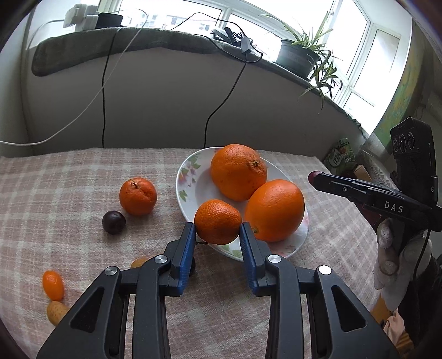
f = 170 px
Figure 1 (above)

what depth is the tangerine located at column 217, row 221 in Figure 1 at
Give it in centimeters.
11.4 centimeters
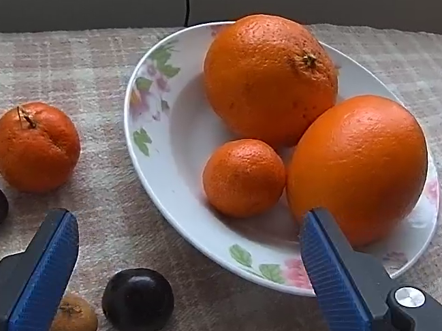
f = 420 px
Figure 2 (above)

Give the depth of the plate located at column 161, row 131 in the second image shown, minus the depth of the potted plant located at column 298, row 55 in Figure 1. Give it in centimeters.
-17.9 centimeters
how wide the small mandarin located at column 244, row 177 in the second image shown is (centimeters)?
3.8 centimeters
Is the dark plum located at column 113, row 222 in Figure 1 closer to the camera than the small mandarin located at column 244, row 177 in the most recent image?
Yes
